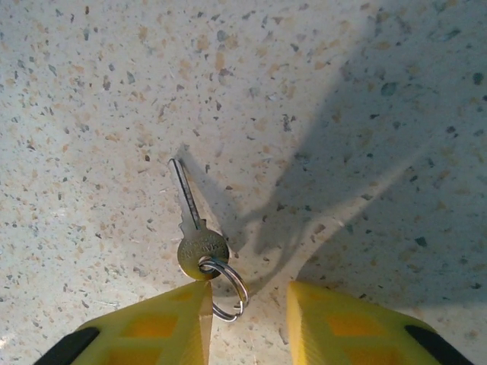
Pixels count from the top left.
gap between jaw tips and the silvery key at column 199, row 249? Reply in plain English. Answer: Measured at the fingertips, my distance to the silvery key at column 199, row 249 is 0.8 inches.
